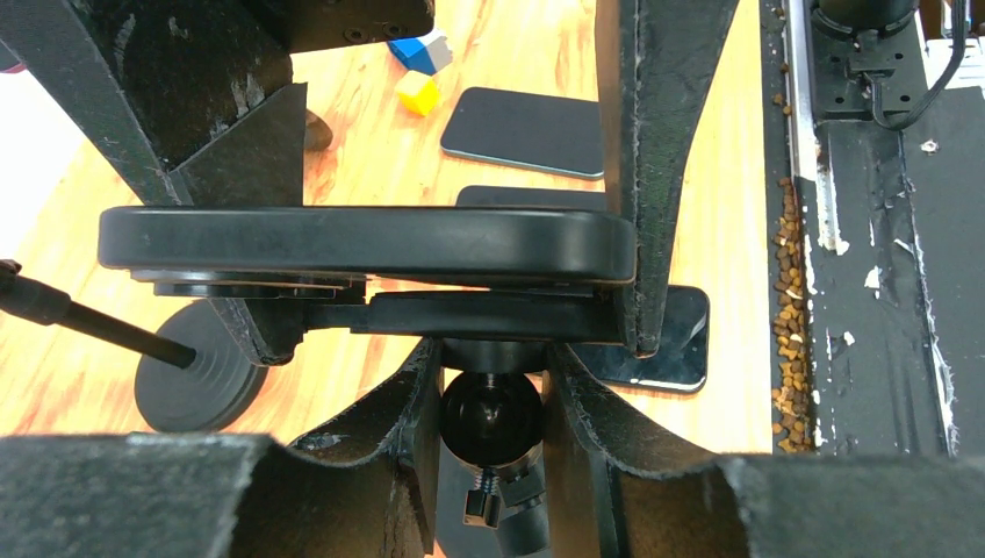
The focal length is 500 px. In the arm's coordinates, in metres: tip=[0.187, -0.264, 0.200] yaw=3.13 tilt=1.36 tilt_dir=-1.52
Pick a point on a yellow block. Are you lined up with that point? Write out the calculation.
Yellow block: pixel (415, 86)
Spot straight below the gripper: (579, 442)
Offset right in the picture ≈ -0.121 m
Offset up in the picture ≈ 0.302 m
Picture right, in the arm's axes = (cos(yaw), sin(yaw)) = (cos(3.13), sin(3.13)) = (-1.000, 0.012)
Picture up, in the arm's axes = (-sin(yaw), cos(yaw)) = (-0.012, -1.000)
Move = offset right × picture right + offset up × picture up = -0.121 × (-1.000, 0.012) + 0.302 × (-0.012, -1.000) = (0.117, -0.303) m
New position = tip + move = (0.187, -0.264) + (0.117, -0.303) = (0.304, -0.567) m
Distance to move = √(0.117² + (-0.303)²) = 0.325 m
Lined up (within 0.02 m)? 0.325 ≥ 0.02, so no
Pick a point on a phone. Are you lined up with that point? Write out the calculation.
Phone: pixel (524, 130)
Spot straight below the gripper: (579, 442)
Offset right in the picture ≈ -0.027 m
Offset up in the picture ≈ 0.247 m
Picture right, in the arm's axes = (cos(yaw), sin(yaw)) = (cos(3.13), sin(3.13)) = (-1.000, 0.012)
Picture up, in the arm's axes = (-sin(yaw), cos(yaw)) = (-0.012, -1.000)
Move = offset right × picture right + offset up × picture up = -0.027 × (-1.000, 0.012) + 0.247 × (-0.012, -1.000) = (0.024, -0.247) m
New position = tip + move = (0.187, -0.264) + (0.024, -0.247) = (0.211, -0.511) m
Distance to move = √(0.024² + (-0.247)²) = 0.248 m
Lined up (within 0.02 m)? 0.248 ≥ 0.02, so no
